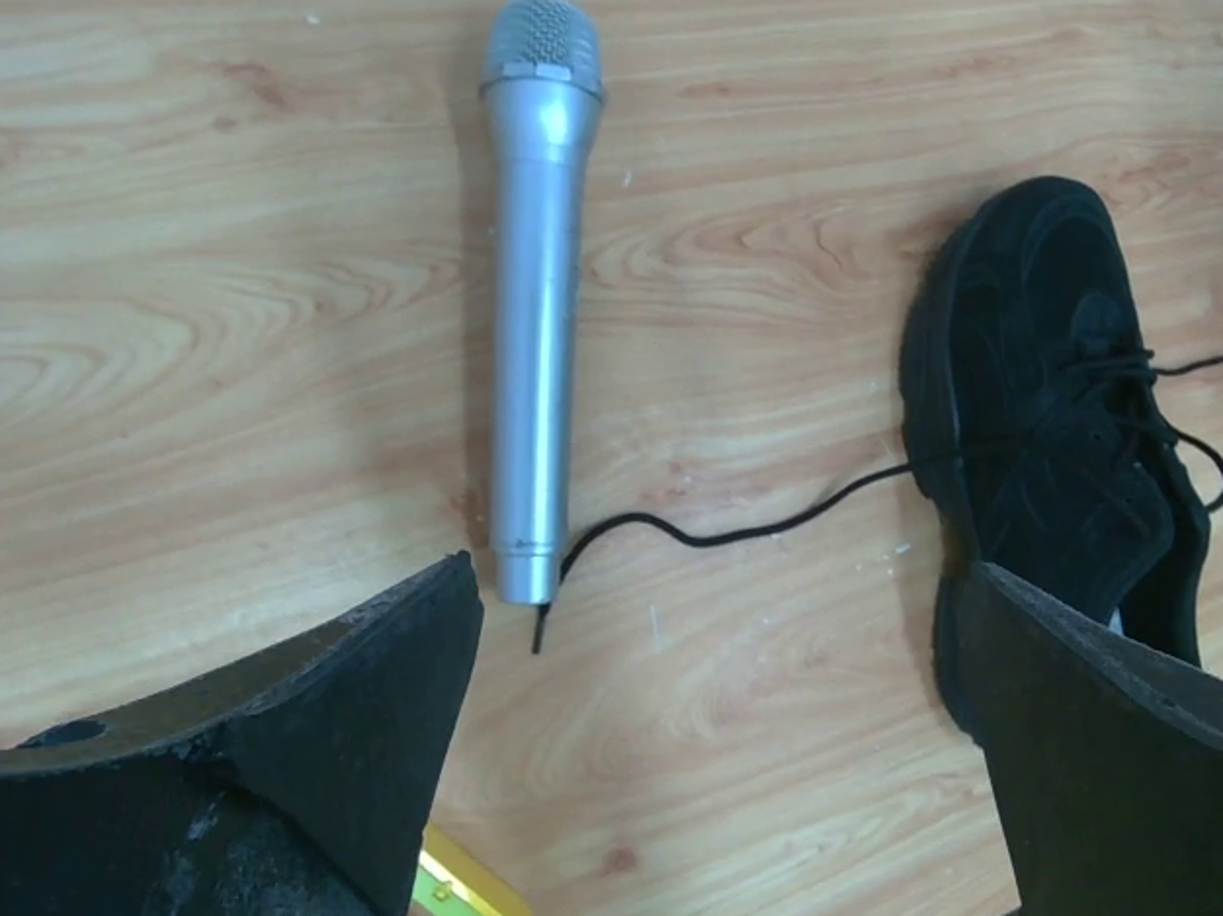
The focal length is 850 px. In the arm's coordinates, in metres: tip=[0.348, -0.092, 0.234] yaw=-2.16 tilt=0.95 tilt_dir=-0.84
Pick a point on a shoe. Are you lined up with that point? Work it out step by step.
Shoe: at (1042, 438)
Going straight down, the gripper lands at: (555, 526)
Error right in the picture ≈ 0.206 m
Error up in the picture ≈ 0.039 m
Picture right, in the arm's axes = (cos(yaw), sin(yaw)) = (cos(-2.16), sin(-2.16)) = (-0.556, -0.831)
Picture up, in the arm's axes = (-sin(yaw), cos(yaw)) = (0.831, -0.556)
Move = error right × picture right + error up × picture up = 0.206 × (-0.556, -0.831) + 0.039 × (0.831, -0.556) = (-0.082, -0.193) m
New position = tip + move = (0.348, -0.092) + (-0.082, -0.193) = (0.266, -0.285) m
Length of the move = √((-0.082)² + (-0.193)²) = 0.210 m
Lined up (within 0.02 m)? 0.210 ≥ 0.02, so no
